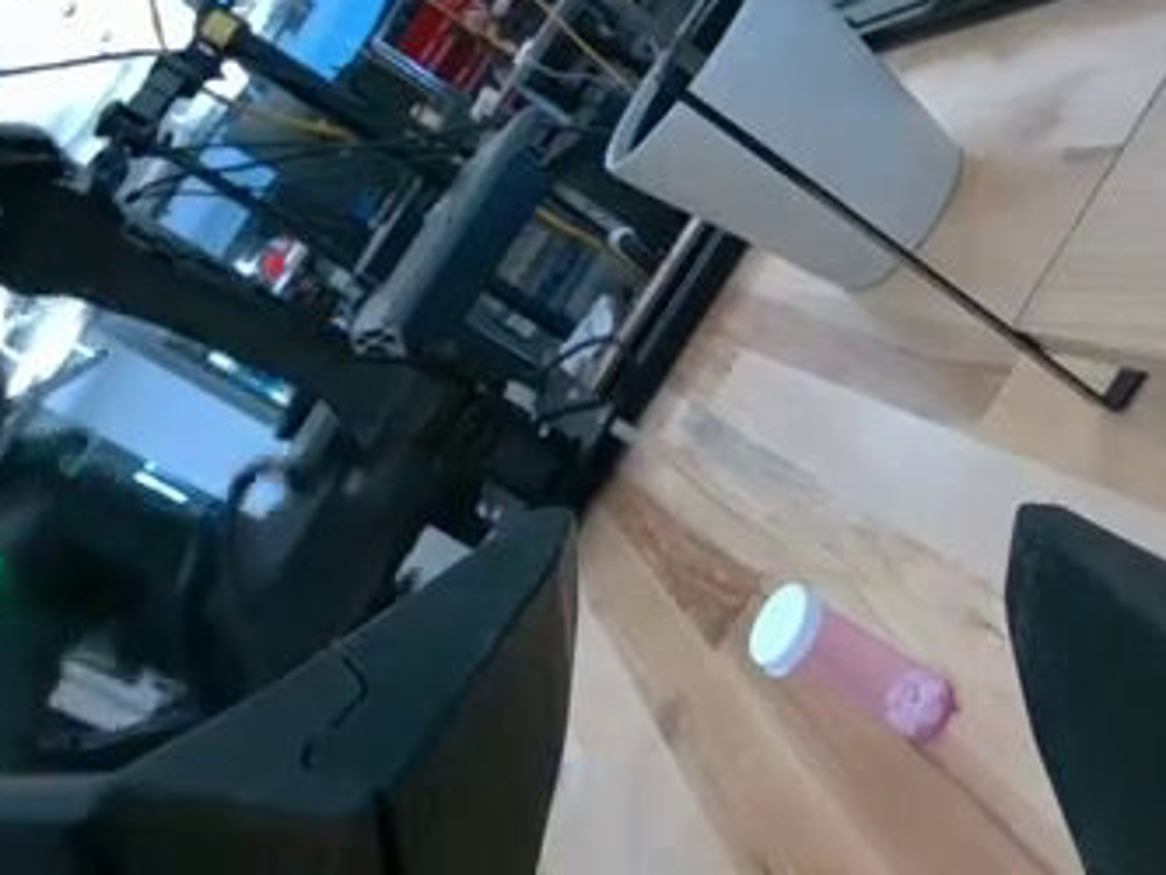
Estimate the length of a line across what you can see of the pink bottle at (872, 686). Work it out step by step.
Physical span ≈ 6.8 cm
Opposite edges: (761, 615), (941, 730)
Span in pixels = √((941 − 761)² + (730 − 615)²) = 214 px
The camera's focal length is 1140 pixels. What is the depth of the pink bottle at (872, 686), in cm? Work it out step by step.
Distance from the camera = focal length × physical span / span in pixels = 1140 × 6.8 / 214 = 36.2 cm
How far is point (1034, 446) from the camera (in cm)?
39.0
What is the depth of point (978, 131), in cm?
57.7
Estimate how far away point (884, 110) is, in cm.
55.3
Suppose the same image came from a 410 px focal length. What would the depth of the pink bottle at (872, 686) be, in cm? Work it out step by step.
Distance from the camera = focal length × physical span / span in pixels = 410 × 6.8 / 214 = 13.0 cm
